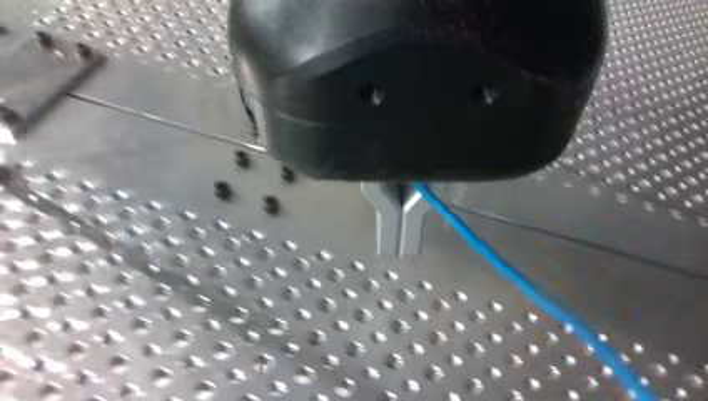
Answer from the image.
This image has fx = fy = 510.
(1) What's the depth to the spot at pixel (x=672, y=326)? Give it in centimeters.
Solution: 30.0 centimeters
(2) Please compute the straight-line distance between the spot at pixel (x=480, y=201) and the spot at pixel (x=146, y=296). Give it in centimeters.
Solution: 21.4 centimeters
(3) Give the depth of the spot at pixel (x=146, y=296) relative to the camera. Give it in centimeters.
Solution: 25.3 centimeters
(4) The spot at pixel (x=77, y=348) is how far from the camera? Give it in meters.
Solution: 0.230 meters
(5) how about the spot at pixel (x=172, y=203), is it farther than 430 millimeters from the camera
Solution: nope
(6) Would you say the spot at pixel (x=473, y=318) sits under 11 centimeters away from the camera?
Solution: nope
